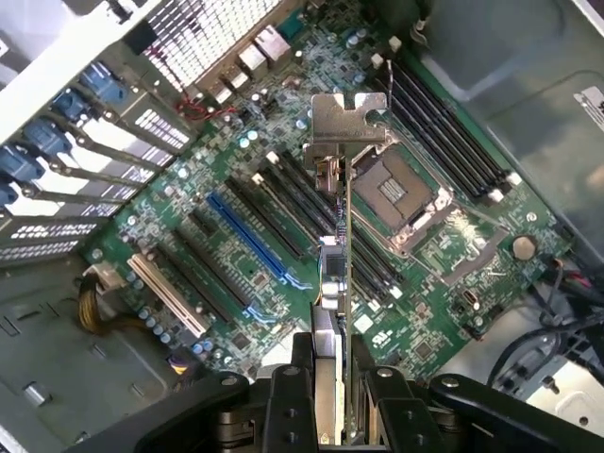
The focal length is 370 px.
(1) Please tell me the depth of the motherboard at <444, 311> as seen from the camera.
Solution: Roughly 31.7 cm from the viewpoint.
(2) What depth does the camera see point <243, 387> at?
Solution: 9.8 cm from the camera.
(3) Tell me the distance from the camera to the graphics card at <335, 274>.
Solution: Approximately 14.6 cm.
(4) Let me know the depth of point <301, 328>.
Solution: About 31.5 cm from the camera.
